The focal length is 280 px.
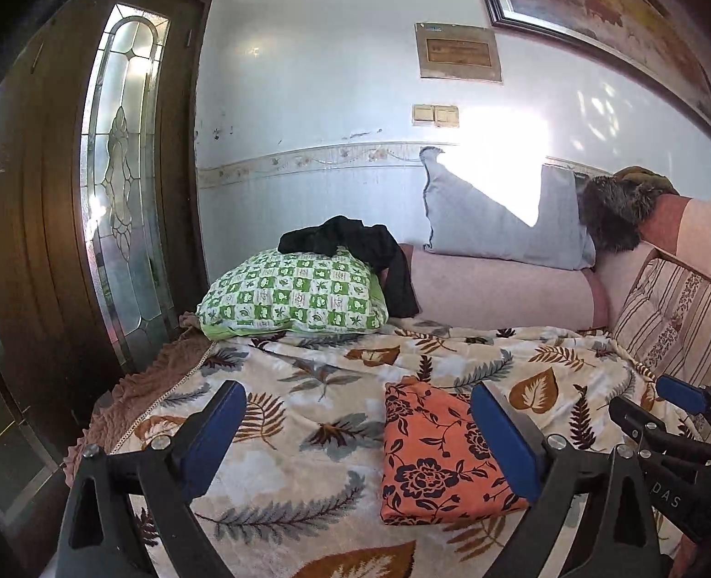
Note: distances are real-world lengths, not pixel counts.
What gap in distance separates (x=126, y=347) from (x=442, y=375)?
3.534 feet

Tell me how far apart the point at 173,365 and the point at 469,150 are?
111.9cm

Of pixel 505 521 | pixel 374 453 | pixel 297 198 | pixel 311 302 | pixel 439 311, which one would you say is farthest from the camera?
pixel 297 198

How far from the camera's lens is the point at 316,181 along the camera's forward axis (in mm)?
1065

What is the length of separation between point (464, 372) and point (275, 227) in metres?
0.948

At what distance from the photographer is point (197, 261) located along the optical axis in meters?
1.175

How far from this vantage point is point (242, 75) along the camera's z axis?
0.960m

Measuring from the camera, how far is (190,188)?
105.8 cm

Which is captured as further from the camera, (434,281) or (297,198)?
(297,198)

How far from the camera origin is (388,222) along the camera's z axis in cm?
105.4

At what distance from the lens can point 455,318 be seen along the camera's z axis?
77.3 cm

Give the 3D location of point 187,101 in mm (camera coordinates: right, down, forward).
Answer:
(-768, -877, 907)

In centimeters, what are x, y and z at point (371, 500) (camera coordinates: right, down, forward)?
(2.3, 29.2, 30.9)

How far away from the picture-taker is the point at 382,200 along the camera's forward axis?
1031 mm

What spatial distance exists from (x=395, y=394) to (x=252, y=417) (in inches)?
10.68

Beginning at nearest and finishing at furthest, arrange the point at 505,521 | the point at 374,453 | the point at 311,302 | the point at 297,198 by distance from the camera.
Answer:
the point at 505,521
the point at 374,453
the point at 311,302
the point at 297,198

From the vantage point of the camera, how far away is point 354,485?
33.6 cm

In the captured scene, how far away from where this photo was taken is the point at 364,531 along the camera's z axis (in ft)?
0.850

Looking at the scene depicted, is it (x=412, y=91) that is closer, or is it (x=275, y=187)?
(x=412, y=91)

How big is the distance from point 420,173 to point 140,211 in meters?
1.085

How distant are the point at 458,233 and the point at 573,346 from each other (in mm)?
520

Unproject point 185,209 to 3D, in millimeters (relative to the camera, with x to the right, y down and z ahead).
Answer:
(-759, -367, 1062)

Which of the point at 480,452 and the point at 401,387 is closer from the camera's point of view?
the point at 480,452
